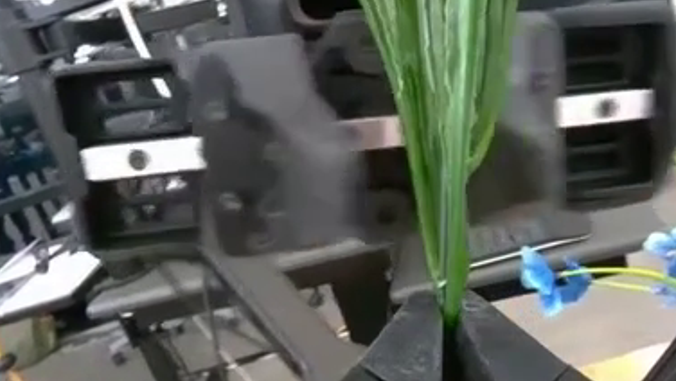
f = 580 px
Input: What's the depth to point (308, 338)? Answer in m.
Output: 0.443 m
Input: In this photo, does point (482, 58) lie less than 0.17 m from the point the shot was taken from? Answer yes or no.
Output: yes
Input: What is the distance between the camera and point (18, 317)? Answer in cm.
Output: 160.4 cm
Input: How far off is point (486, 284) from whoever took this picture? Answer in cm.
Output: 69.2 cm
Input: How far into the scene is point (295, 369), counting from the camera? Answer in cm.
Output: 42.9 cm
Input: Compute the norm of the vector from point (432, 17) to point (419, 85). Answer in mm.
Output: 12 mm
